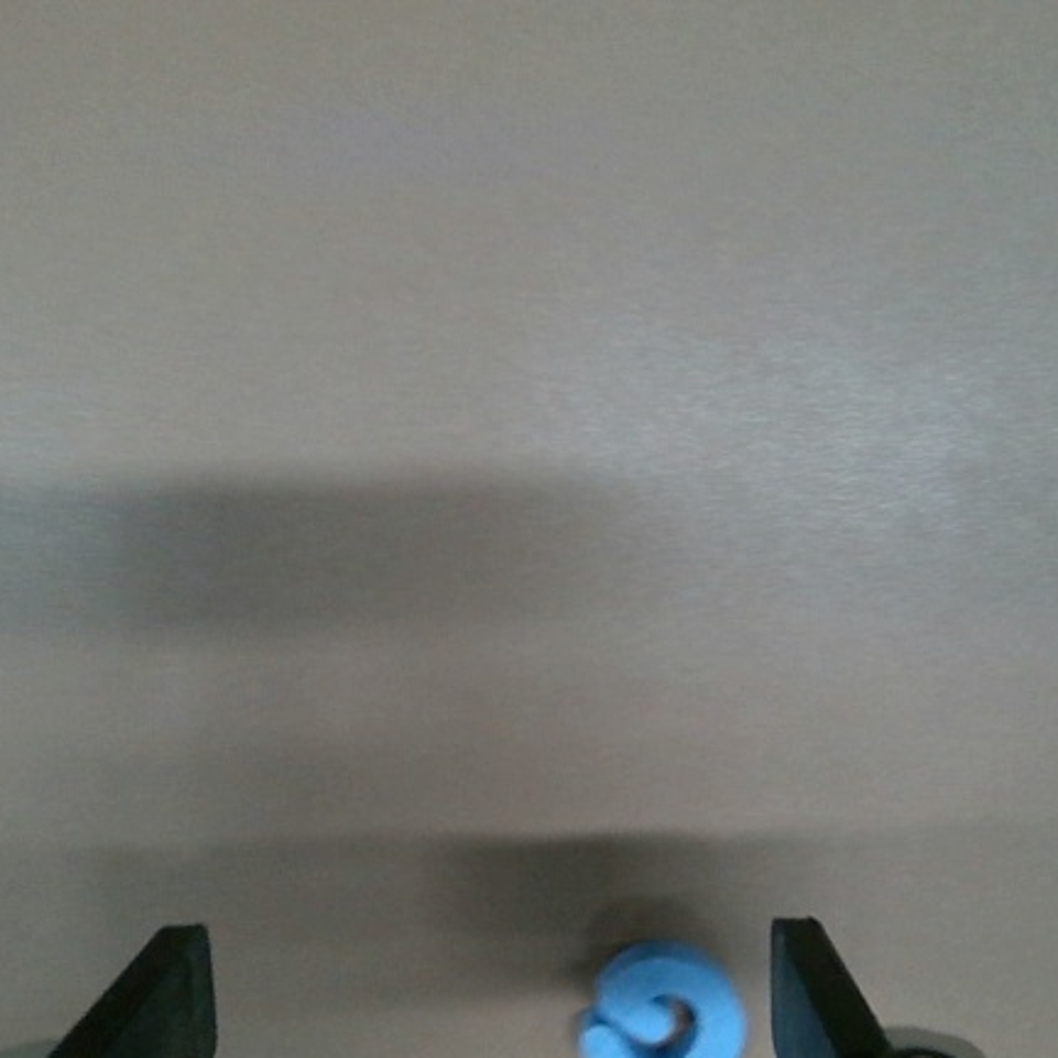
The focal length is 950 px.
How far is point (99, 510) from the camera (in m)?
0.191
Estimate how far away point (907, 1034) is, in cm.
20.1
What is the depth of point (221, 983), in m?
0.201
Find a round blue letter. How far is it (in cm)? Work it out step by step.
Location: (667, 1032)
Edge pixels: (593, 1001), (744, 1051)
Span in the image = sqrt((744 - 593)**2 + (1051 - 1001)**2) = 159 px
Physical span ~ 3.3 cm
Distance from the camera = focal length * physical span / span in the image = 950 * 3.3 / 159 = 19.7 cm
